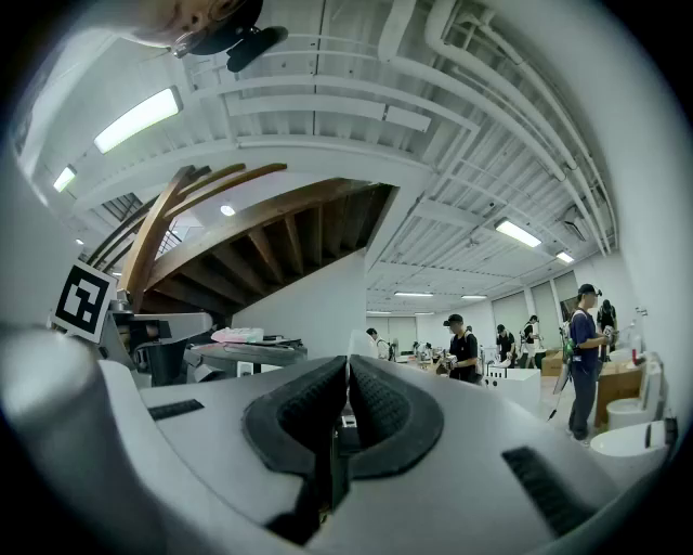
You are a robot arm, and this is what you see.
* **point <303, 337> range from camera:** 2.06 m.
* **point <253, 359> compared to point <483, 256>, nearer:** Point <253, 359>.
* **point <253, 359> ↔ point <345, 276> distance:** 1.82 m.
